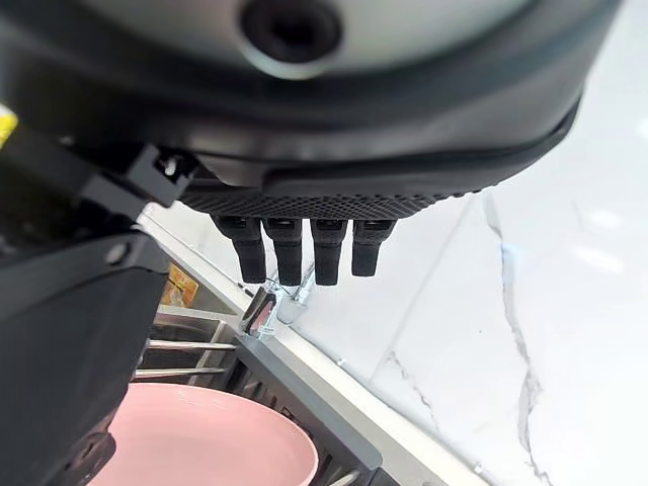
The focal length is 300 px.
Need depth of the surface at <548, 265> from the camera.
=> Its depth is about 35.3cm.
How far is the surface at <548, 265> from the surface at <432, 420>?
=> My estimate is 23.4cm.
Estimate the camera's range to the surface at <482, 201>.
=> It's 40.5cm away.
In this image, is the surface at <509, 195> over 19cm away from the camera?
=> Yes
